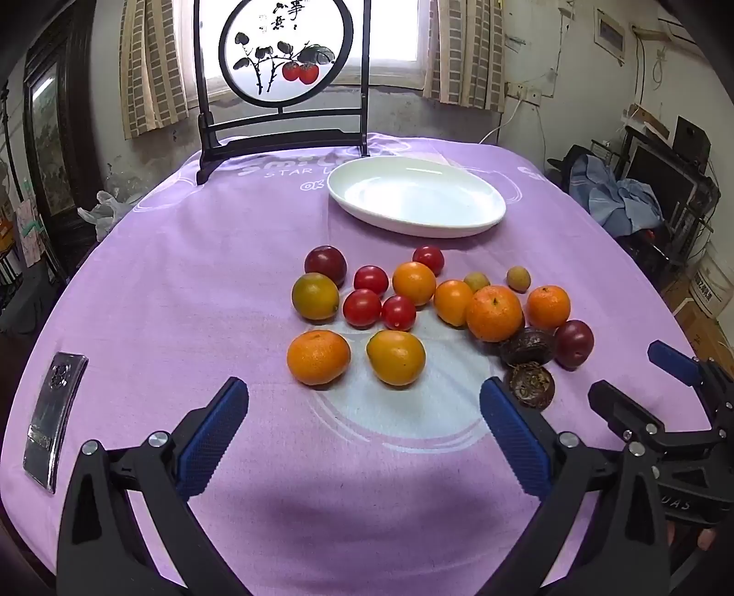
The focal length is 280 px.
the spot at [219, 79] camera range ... 80.1 cm
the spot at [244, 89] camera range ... 43.2 cm
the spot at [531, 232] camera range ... 34.8 cm
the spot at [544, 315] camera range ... 21.2 cm
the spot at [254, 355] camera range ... 20.8 cm
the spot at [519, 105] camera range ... 90.4 cm
